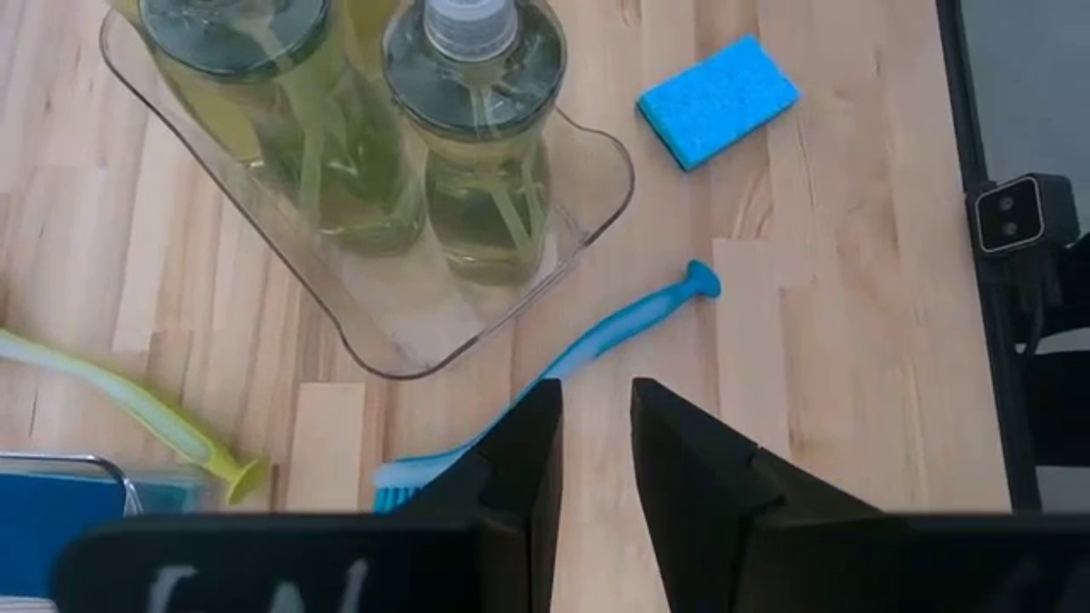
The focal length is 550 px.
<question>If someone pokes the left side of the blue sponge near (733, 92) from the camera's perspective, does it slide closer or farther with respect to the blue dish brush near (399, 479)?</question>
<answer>farther</answer>
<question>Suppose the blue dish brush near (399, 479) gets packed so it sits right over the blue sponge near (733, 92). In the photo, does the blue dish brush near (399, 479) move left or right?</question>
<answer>right</answer>
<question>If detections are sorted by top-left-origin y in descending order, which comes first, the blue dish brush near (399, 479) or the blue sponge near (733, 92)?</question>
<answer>the blue dish brush</answer>
